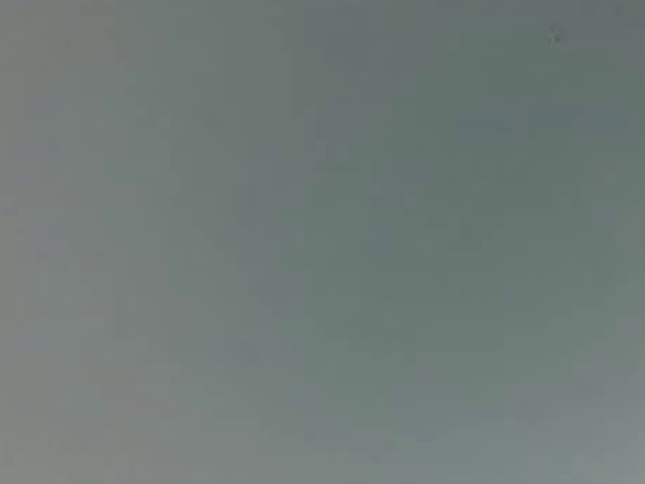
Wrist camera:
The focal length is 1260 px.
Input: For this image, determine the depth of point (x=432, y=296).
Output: approximately 360 mm
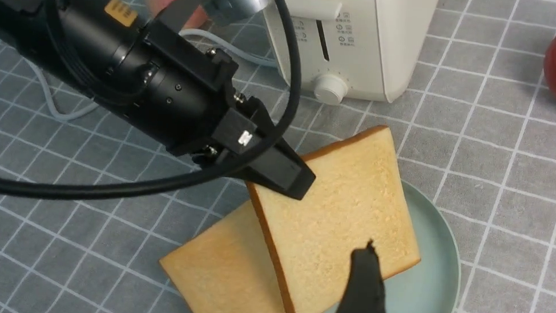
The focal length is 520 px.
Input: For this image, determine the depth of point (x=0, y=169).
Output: approximately 625 mm
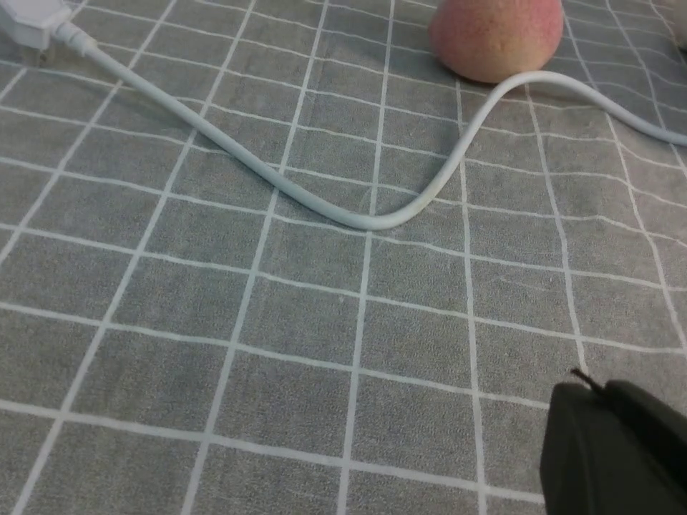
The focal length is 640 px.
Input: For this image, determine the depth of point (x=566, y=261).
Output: approximately 313 mm
